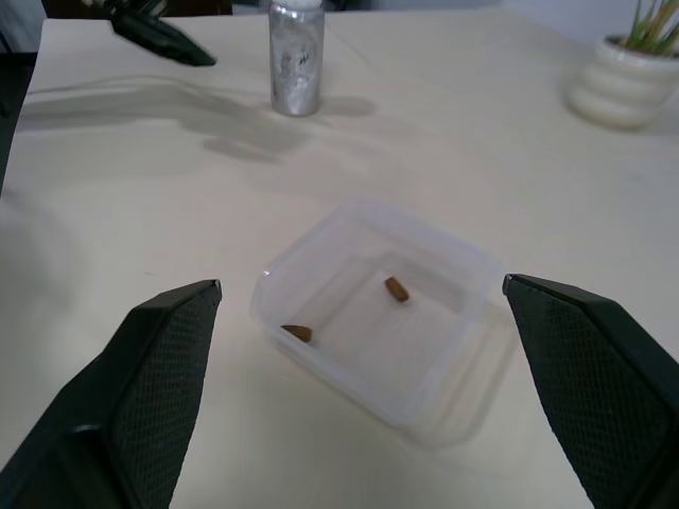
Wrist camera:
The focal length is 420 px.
Give me the depth of the surface at (x=203, y=153).
=> around 37.8 centimeters
I need to know: is the surface at (x=298, y=322) nearer the camera than the surface at (x=331, y=426) is? (yes/no)
=> no
Which lies at a shorter distance from the camera: the surface at (x=174, y=378) or the surface at (x=480, y=401)?
=> the surface at (x=174, y=378)
Depth-wise, which is further back, the surface at (x=637, y=105) or the surface at (x=480, y=437)?
=> the surface at (x=637, y=105)
what is distance between the surface at (x=298, y=322) and the surface at (x=480, y=401)
=> around 10.9 centimeters
